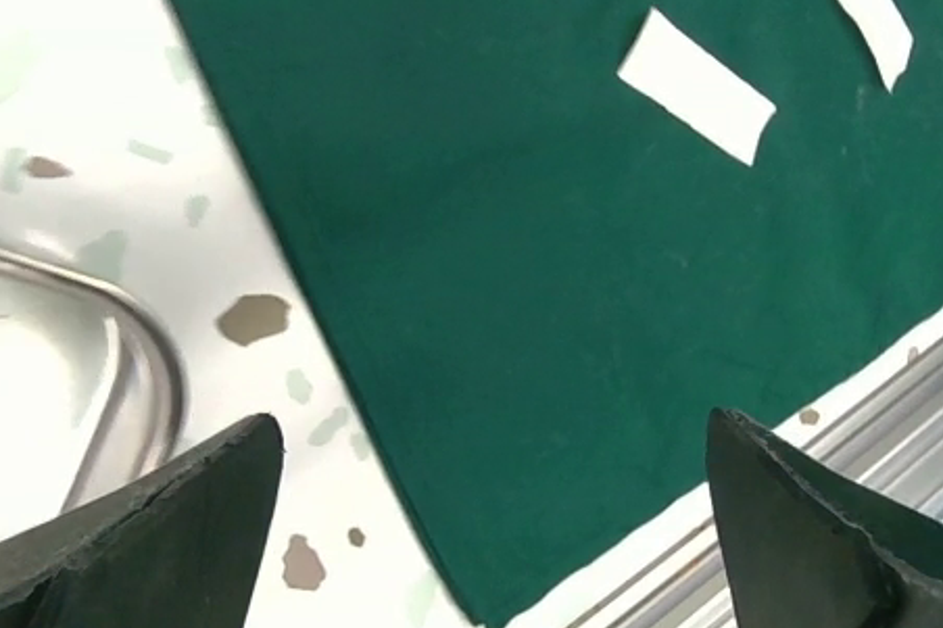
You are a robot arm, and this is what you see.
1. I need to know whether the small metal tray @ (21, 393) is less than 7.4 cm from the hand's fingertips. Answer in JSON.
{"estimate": false}
